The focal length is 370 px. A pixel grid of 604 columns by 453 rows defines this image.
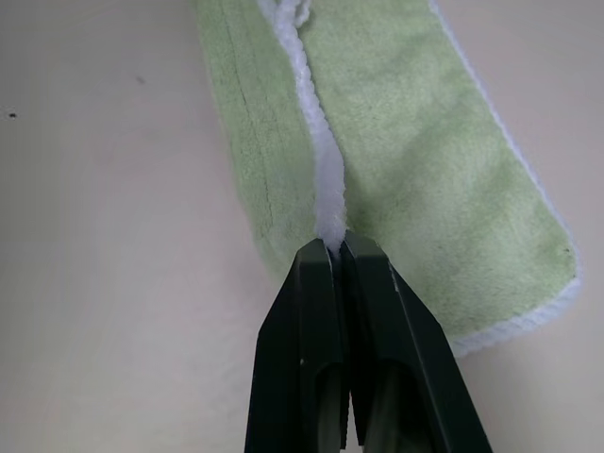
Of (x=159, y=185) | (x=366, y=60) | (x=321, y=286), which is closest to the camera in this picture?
(x=321, y=286)

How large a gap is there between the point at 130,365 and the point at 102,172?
8.6 cm

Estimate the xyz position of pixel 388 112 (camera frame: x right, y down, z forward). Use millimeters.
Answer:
(51, -64, 208)

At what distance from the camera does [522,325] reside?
0.171 metres

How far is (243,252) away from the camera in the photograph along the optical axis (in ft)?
0.529

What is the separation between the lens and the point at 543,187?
0.211 meters

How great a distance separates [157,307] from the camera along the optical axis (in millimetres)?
147

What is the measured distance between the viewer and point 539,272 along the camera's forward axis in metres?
0.185

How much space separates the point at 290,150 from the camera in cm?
17.6

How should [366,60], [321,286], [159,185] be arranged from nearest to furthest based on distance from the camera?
[321,286] → [159,185] → [366,60]

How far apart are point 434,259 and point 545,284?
62 mm

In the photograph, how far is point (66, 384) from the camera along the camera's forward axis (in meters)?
0.130

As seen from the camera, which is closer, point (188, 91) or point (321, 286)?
point (321, 286)

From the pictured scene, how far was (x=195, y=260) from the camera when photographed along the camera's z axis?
15.7 cm

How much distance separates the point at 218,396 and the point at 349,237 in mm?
90

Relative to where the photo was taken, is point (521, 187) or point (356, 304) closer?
point (356, 304)

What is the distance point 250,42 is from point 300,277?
17.8 cm

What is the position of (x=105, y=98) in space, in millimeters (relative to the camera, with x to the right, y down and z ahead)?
(-96, -63, 181)

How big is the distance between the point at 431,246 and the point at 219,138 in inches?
4.55

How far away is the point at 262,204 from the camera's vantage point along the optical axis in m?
0.169

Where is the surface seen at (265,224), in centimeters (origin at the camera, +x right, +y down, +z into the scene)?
(-1.4, -0.1, 16.5)

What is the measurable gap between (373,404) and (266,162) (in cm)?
13.2

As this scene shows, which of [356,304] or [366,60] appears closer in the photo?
[356,304]
